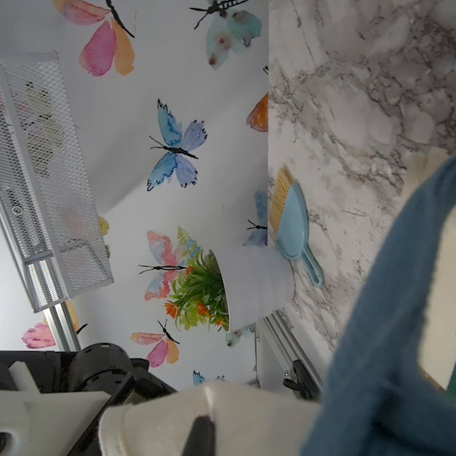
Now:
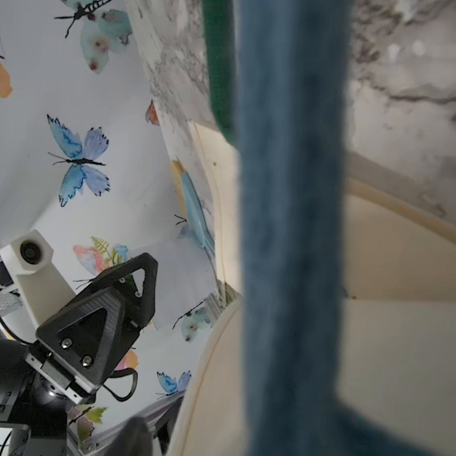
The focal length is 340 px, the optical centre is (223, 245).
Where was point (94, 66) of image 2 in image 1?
[213, 62]
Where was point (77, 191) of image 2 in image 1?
[165, 178]
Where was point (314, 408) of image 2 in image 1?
moved
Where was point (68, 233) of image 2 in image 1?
[145, 219]
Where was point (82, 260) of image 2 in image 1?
[152, 246]
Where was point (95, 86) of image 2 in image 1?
[208, 80]
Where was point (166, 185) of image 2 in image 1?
[248, 190]
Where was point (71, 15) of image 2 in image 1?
[205, 8]
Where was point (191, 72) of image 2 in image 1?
[378, 92]
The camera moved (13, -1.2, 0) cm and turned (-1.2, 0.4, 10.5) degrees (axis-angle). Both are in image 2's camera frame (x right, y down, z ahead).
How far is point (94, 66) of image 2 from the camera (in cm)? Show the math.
Same point in image 1: (213, 62)
Lens distortion: small, but non-square pixels can throw off triangulation
Estimated depth ≈ 52.2 cm
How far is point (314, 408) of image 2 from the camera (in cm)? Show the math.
Same point in image 1: it moved, so can't triangulate
Estimated depth ≈ 9.2 cm
